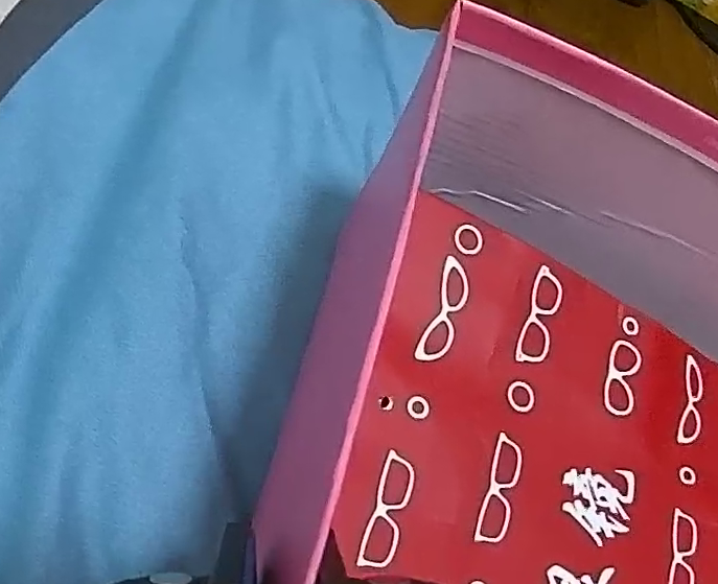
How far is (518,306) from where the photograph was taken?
0.876 ft

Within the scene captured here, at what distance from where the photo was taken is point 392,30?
0.381 m

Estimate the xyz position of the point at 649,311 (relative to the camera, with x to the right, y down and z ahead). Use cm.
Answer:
(11.3, 0.6, 28.9)

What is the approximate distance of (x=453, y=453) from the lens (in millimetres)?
233

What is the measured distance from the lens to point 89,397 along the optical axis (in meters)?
0.226

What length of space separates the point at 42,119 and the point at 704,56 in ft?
4.939

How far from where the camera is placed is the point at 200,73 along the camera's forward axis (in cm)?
31.3

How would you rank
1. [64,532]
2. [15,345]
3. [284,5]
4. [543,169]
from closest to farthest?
[64,532]
[15,345]
[543,169]
[284,5]

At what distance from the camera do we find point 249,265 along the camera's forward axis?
272 millimetres

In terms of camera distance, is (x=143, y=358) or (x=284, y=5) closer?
(x=143, y=358)

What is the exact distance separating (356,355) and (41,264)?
138 millimetres

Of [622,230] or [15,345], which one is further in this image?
[622,230]

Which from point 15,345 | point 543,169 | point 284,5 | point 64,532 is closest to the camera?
point 64,532

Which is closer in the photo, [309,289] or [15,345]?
[15,345]

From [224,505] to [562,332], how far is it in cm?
13.0

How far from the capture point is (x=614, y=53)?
1.312 metres

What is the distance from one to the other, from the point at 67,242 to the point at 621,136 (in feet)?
0.611

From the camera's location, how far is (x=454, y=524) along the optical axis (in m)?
0.220

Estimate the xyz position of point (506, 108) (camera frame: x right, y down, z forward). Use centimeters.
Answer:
(4.7, -5.8, 23.8)

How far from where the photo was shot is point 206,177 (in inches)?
11.22

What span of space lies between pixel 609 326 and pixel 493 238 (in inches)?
2.13

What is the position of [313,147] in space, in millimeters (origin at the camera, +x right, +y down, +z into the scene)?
(-18, -58, 311)

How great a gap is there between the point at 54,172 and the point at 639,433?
0.227 m
